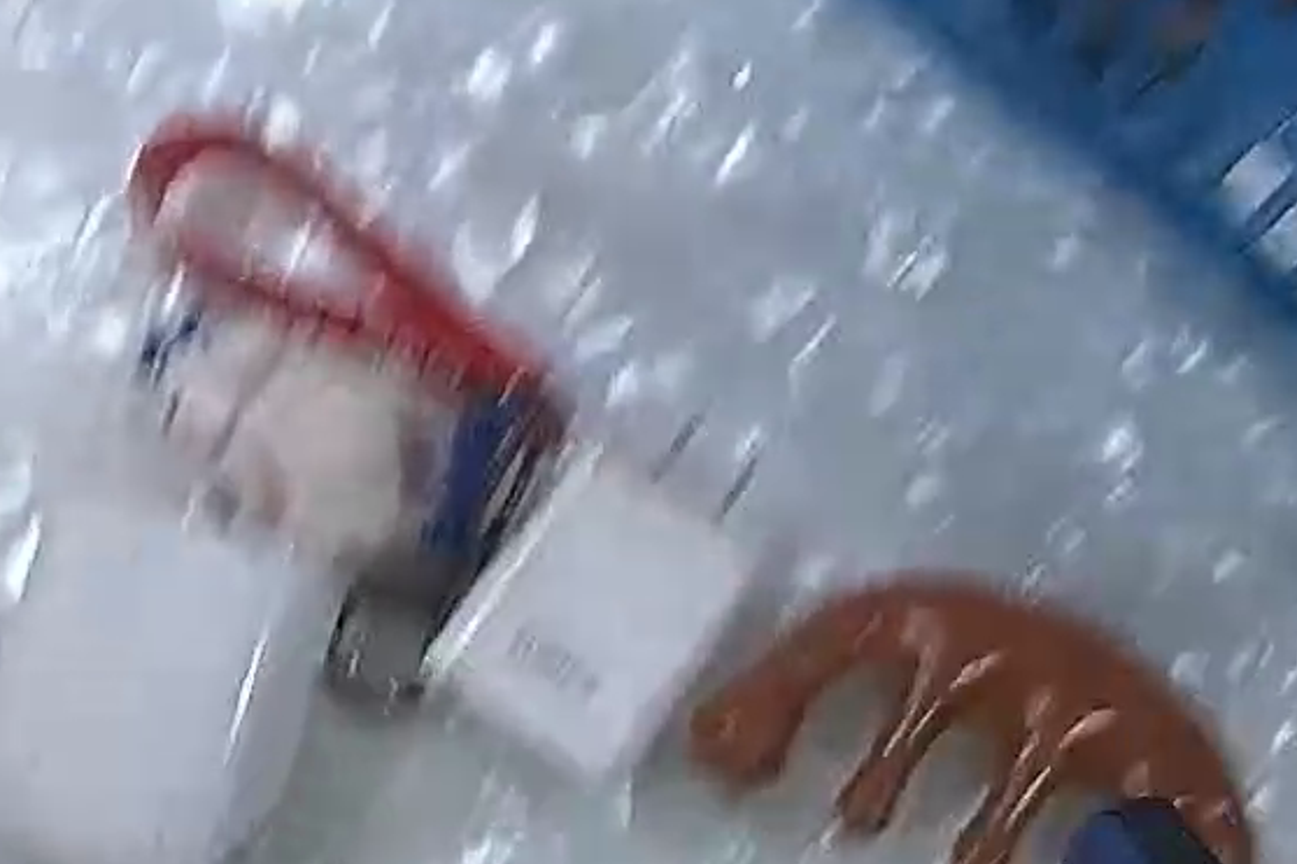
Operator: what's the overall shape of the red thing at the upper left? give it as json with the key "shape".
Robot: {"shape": "elongated loop"}
Operator: Looking at the picture, what's the actual width of the flat white box seen at x=597, y=636?
Robot: roughly 4 cm
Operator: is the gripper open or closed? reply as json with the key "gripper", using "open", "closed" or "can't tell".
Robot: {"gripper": "can't tell"}
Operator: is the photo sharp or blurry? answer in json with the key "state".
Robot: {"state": "blurry"}
Operator: What's the camera's distance to the flat white box seen at x=597, y=636?
Robot: roughly 22 cm
